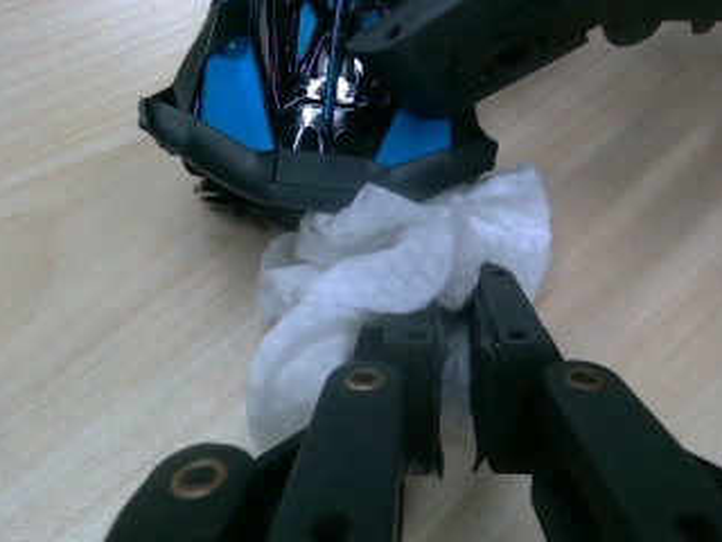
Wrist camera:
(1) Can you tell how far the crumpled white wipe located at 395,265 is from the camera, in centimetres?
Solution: The camera is 7.9 centimetres from the crumpled white wipe located at 395,265.
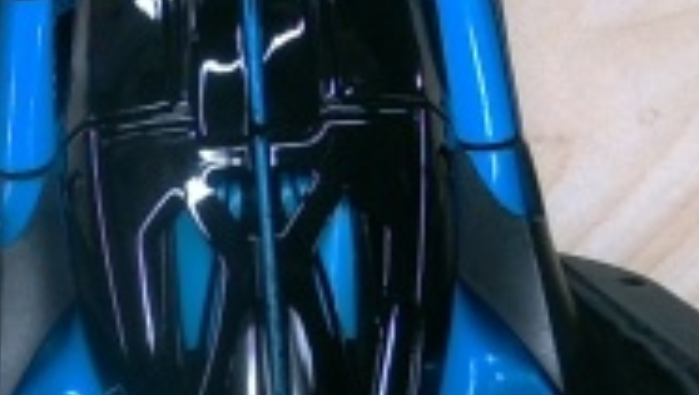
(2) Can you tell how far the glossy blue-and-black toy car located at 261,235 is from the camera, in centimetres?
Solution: The camera is 7.3 centimetres from the glossy blue-and-black toy car located at 261,235.
